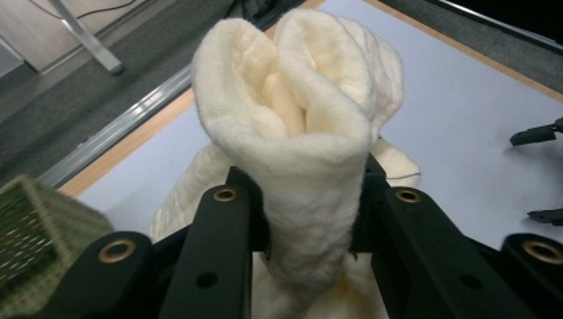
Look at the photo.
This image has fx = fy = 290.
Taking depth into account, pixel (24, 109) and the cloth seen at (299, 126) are 1.637 m apart.
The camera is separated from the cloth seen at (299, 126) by 0.083 m.
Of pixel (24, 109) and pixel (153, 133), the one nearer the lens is pixel (153, 133).
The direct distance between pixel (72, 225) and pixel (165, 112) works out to 0.214 m.
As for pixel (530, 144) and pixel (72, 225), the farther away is pixel (530, 144).
